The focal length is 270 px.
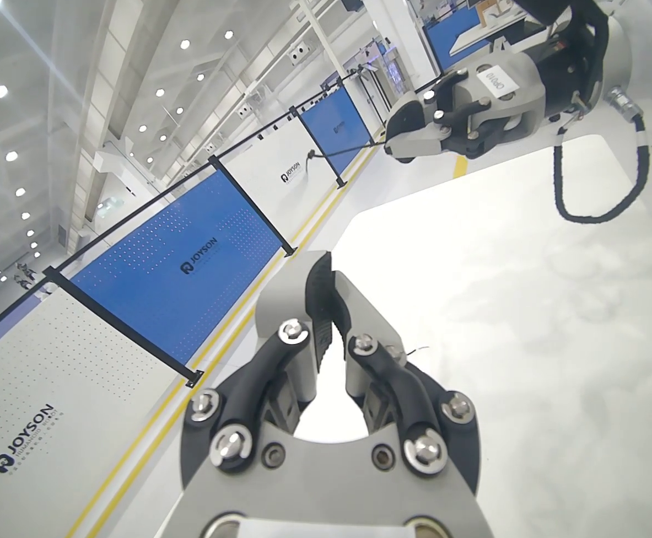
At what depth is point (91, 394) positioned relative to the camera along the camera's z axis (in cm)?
131.5

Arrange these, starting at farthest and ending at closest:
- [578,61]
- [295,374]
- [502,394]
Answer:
[502,394], [578,61], [295,374]

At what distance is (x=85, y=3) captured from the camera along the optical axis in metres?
2.865

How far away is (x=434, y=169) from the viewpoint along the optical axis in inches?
91.89

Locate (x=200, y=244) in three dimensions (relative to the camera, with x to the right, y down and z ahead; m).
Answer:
(-0.933, -0.184, 1.950)

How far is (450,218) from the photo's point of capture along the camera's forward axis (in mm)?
523

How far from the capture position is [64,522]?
110.7 centimetres

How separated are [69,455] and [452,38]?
20.979 ft

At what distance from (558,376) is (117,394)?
190.4 cm

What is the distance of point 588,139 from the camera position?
0.448 metres

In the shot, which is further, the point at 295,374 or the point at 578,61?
the point at 578,61

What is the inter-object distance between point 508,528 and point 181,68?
6.060 m

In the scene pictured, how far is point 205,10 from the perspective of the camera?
3569 mm

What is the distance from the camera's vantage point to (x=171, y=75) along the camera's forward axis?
431.8 cm

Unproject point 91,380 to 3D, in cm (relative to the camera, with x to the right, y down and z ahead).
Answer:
(-125.0, 59.1, 132.8)

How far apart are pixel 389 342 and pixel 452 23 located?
578.4cm

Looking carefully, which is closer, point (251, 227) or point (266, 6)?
point (251, 227)

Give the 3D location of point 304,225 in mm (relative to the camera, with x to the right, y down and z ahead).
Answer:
(-229, -471, 2873)

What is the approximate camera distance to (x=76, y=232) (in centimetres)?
584.9

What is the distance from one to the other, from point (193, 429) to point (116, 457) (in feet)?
6.417

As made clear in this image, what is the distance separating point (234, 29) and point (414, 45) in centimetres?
304.0

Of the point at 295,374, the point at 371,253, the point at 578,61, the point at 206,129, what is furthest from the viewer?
the point at 206,129

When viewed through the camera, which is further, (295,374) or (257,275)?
(257,275)
